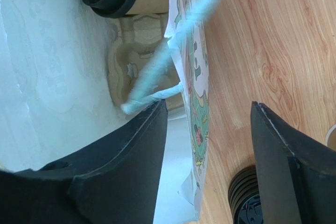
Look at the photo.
**Question:** The pulp cup carrier near (x=139, y=46) — depth? Round it.
**Answer:** Roughly 40 cm.

**Question:** Check whether the paper bag near (x=5, y=46) sits less than 9 cm away from the jaw tips.
**Answer:** No.

**Question:** Tell me the sideways offset of the pulp cup carrier near (x=139, y=46) relative to the end effector. Round it.
**Answer:** Left 9 cm.

